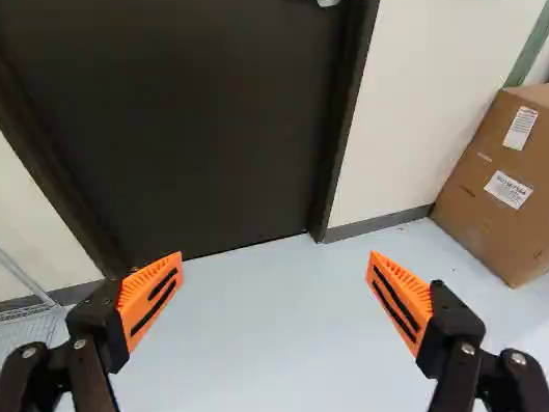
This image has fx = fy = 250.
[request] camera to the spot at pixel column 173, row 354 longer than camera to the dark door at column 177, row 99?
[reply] yes
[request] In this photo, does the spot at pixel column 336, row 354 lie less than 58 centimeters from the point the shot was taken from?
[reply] no
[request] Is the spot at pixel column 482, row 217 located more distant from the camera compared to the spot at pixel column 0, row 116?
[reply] yes
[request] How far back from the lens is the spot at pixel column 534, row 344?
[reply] 95.1 centimeters
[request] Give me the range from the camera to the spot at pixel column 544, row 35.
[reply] 92.8 centimeters
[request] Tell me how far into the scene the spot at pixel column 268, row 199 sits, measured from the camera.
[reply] 111.1 centimeters
